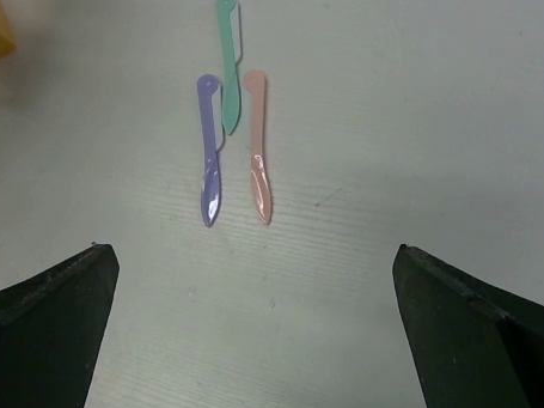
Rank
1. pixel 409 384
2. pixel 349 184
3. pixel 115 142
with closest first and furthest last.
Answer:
pixel 409 384, pixel 349 184, pixel 115 142

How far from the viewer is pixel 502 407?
0.281 feet

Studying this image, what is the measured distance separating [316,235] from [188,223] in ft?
0.276

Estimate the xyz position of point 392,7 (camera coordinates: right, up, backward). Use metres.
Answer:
(0.082, 0.133, -0.317)

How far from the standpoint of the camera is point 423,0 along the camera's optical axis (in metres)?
0.315

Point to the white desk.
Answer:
(447,84)

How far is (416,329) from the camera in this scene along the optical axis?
13.0 centimetres

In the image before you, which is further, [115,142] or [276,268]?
[115,142]

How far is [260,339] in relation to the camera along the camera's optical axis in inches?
11.42

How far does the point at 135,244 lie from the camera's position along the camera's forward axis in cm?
31.2

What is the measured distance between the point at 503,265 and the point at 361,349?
96 millimetres

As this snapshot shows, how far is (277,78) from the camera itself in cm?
31.9

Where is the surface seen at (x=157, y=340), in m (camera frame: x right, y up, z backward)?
(-0.073, -0.087, -0.299)

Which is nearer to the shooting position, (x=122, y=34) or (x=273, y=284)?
(x=273, y=284)

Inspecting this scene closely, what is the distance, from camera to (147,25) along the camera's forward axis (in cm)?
34.2

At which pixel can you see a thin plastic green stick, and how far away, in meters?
(230,48), 0.327 meters

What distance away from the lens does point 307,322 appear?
28.8cm

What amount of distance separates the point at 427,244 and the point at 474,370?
0.197 m

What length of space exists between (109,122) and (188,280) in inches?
5.03
